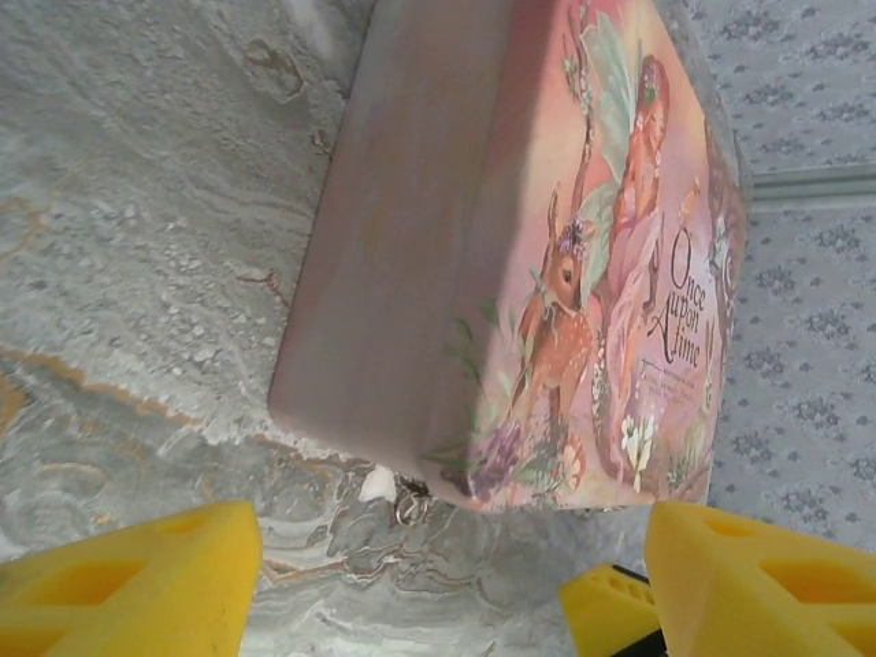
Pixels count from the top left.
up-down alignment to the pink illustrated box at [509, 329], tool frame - 1.3 cm up
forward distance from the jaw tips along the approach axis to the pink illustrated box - 5.5 cm
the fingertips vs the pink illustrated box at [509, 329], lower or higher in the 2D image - lower
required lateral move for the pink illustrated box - right
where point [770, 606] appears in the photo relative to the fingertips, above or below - below
